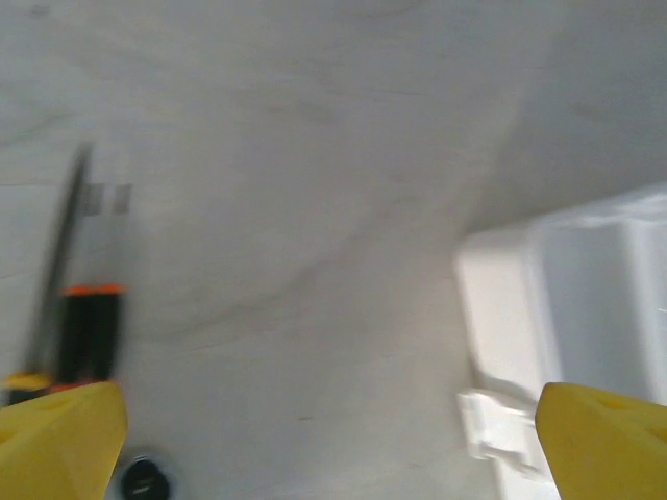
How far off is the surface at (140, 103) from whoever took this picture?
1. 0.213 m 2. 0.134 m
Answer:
1.
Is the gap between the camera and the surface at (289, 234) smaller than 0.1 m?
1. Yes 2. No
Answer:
2.
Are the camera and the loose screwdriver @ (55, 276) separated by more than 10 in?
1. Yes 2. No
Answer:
2.
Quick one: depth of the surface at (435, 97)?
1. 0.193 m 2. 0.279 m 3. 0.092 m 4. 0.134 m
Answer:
2.
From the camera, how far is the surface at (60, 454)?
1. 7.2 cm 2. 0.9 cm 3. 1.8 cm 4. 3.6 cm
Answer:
1.
